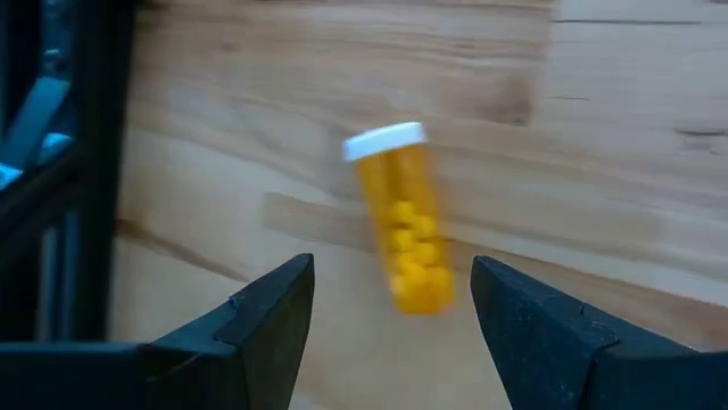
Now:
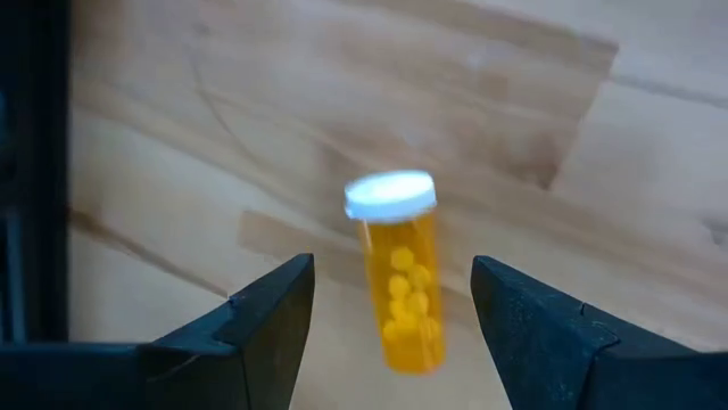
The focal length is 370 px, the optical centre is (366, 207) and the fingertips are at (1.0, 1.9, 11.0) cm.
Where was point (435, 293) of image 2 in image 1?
[438, 241]
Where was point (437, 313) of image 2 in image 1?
[442, 261]
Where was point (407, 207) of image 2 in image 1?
[398, 141]
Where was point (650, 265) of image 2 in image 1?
[637, 182]
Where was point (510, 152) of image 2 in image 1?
[485, 99]
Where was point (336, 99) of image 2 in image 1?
[337, 83]
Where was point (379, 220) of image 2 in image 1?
[374, 156]
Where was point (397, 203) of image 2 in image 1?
[388, 134]
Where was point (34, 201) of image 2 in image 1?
[91, 209]
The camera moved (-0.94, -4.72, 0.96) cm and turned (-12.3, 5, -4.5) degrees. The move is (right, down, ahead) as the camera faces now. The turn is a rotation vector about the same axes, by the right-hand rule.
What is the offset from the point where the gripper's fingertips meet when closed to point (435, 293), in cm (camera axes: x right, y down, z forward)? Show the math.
Match in image 1: (438, 241)
Lens distortion: small
Without the rotation = (438, 241) rotated by (12.3, -5, 4.5) degrees = (405, 166)
Shift in y = 166 - 293 = -127 px
Pixels from centre = 166 - 207 = -41 px
Depth = (focal length · move down - pixels from centre · move ahead) / shift = (370 · (-4.72) - (-41) · 0.96) / (-127) = (-1746.4 - (-39.36)) / (-127) = -1707.04 / (-127) = 13.4 cm
Right of the camera = (x - centre x) · depth / focal length = (435 - 366) · 13.4 / 370 = 2.5 cm
Down from the camera = (y - centre y) · depth / focal length = (293 - 207) · 13.4 / 370 = 3.1 cm
From the fingertips = (right, down, depth) - fingertips = (2.5, 3.1, 13.4) - (1.0, 1.9, 11.0) = (1.5, 1.2, 2.4) cm
If I closed now, would that point be between the fingertips? no
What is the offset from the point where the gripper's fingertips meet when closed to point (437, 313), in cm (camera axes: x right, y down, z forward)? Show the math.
Match in image 1: (442, 261)
Lens distortion: small
Without the rotation = (442, 261) rotated by (12.3, -5, 4.5) degrees = (407, 185)
Shift in y = 185 - 313 = -128 px
Pixels from centre = 185 - 207 = -22 px
Depth = (focal length · move down - pixels from centre · move ahead) / shift = (370 · (-4.72) - (-22) · 0.96) / (-128) = (-1746.4 - (-21.12)) / (-128) = -1725.28 / (-128) = 13.5 cm
Right of the camera = (x - centre x) · depth / focal length = (437 - 366) · 13.5 / 370 = 2.6 cm
Down from the camera = (y - centre y) · depth / focal length = (313 - 207) · 13.5 / 370 = 3.9 cm
From the fingertips = (right, down, depth) - fingertips = (2.6, 3.9, 13.5) - (1.0, 1.9, 11.0) = (1.6, 2.0, 2.5) cm
If I closed now, would that point be between the fingertips? no
